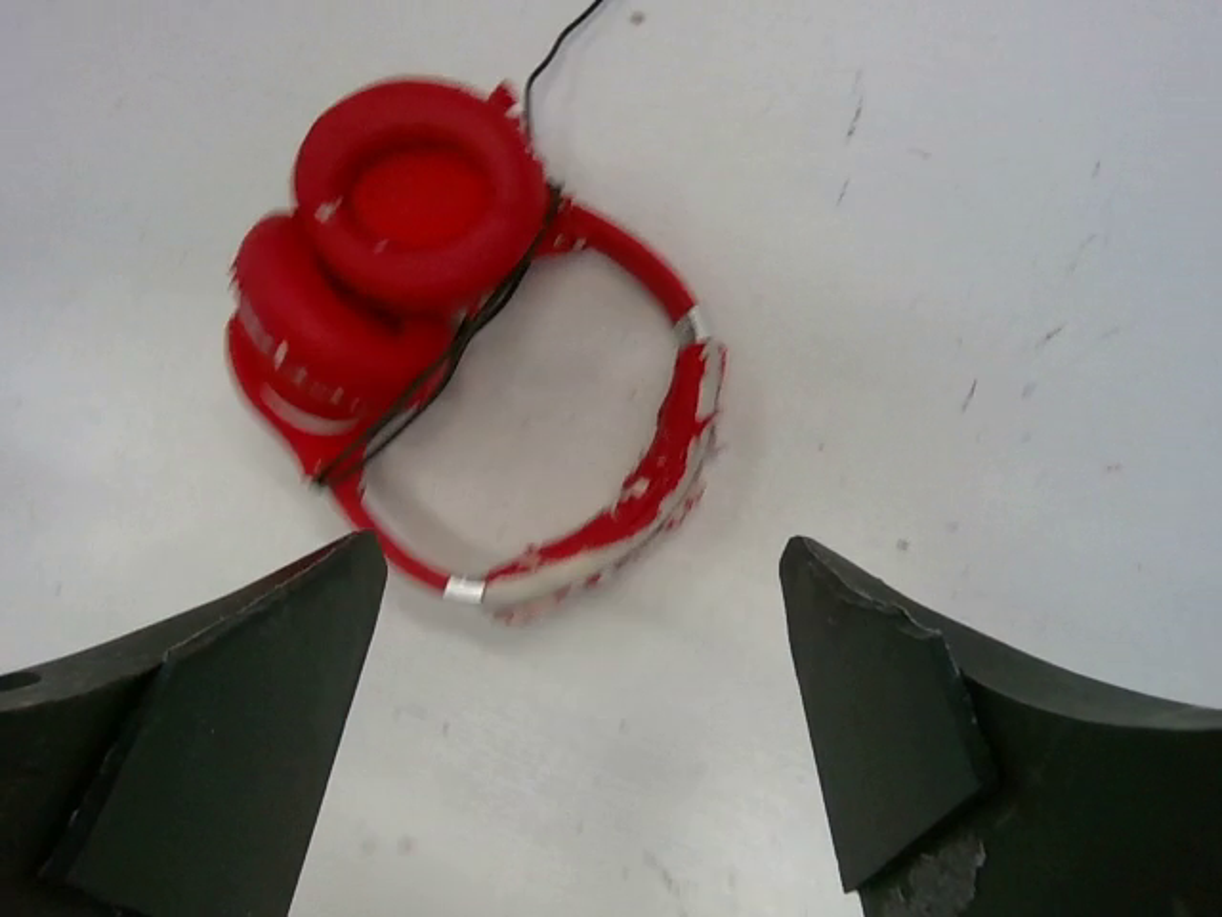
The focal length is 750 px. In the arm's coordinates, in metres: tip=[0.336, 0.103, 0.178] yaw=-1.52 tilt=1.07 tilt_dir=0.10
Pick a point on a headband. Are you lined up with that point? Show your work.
Headband: pixel (659, 449)
Spot straight below the gripper: (627, 581)
Error right in the image ≈ 0.014 m
Error up in the image ≈ 0.049 m
Image right, in the arm's axes = (cos(yaw), sin(yaw)) = (cos(-1.52), sin(-1.52)) = (0.051, -0.999)
Image up, in the arm's axes = (-sin(yaw), cos(yaw)) = (0.999, 0.051)
Move = error right × image right + error up × image up = 0.014 × (0.051, -0.999) + 0.049 × (0.999, 0.051) = (0.050, -0.011) m
Goal = tip + move = (0.336, 0.103) + (0.050, -0.011) = (0.386, 0.092) m
Distance to move = √(0.050² + (-0.011)²) = 0.051 m
Lined up (within 0.02 m)? 0.051 ≥ 0.02, so no
